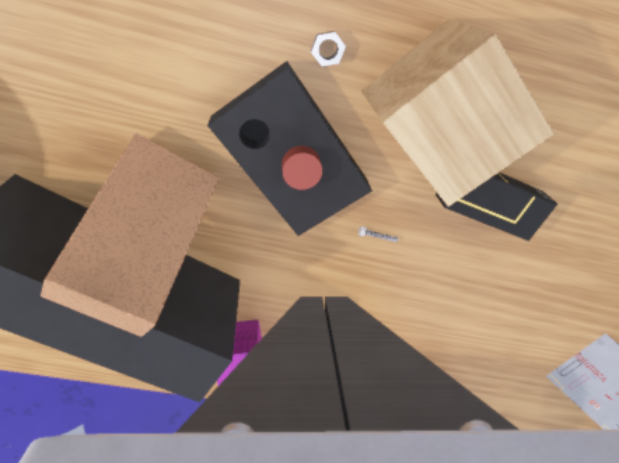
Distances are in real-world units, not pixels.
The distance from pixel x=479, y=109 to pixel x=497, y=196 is 0.069 meters.
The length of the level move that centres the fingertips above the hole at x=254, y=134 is 0.028 meters.
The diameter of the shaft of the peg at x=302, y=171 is 0.018 meters.
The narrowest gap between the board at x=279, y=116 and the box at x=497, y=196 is 0.038 meters.
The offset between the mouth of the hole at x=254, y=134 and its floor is 0.012 meters.
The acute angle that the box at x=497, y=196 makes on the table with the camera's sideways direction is 24°.
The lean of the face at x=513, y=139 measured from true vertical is 90°.
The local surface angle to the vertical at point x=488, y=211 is 90°.
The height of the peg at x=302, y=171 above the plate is 0.009 meters.
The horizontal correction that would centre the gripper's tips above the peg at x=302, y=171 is 0.004 meters.
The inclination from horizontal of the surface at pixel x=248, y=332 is 90°.
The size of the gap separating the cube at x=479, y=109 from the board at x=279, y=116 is 0.020 meters.
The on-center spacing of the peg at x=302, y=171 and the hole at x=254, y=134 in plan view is 0.025 meters.
